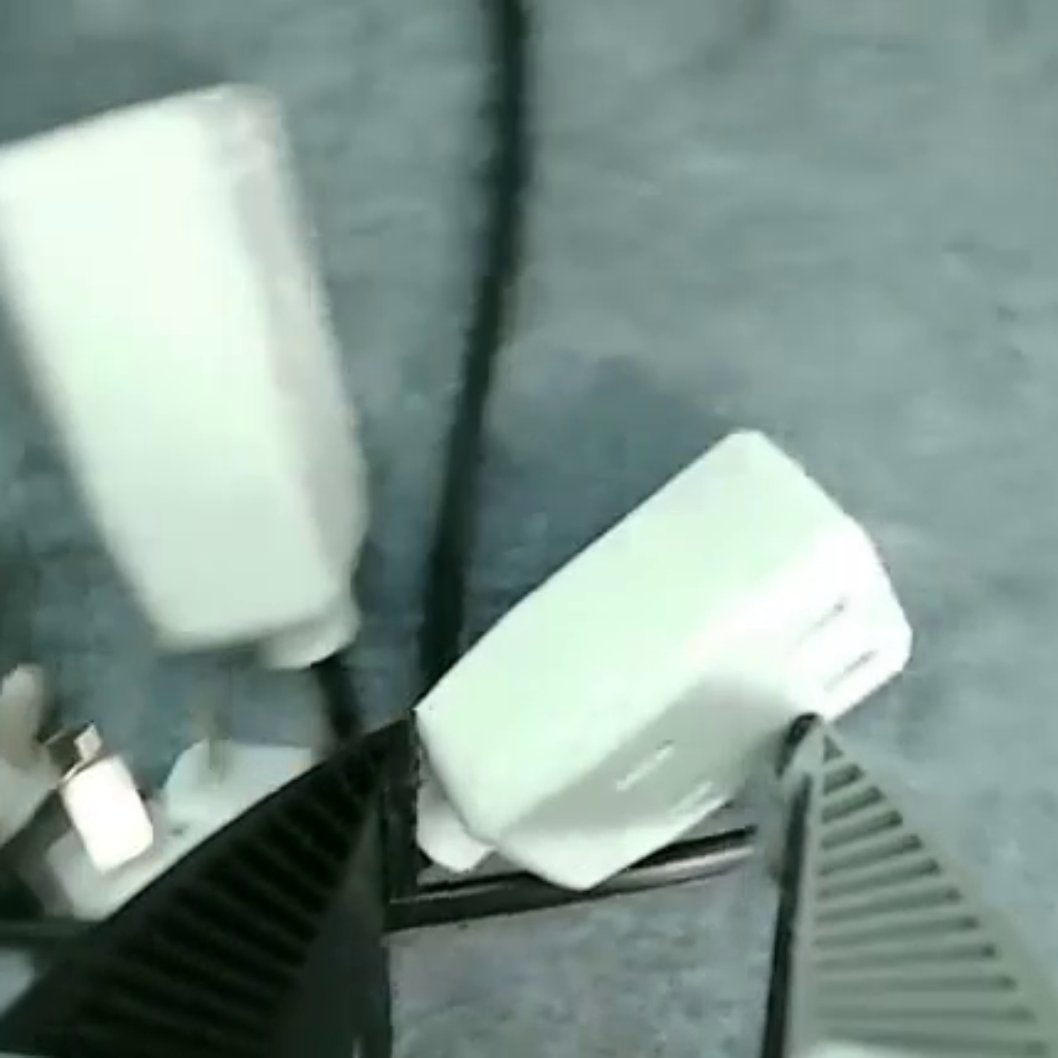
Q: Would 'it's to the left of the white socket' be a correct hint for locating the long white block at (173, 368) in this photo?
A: yes
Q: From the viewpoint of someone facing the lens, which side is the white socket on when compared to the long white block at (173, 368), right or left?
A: left
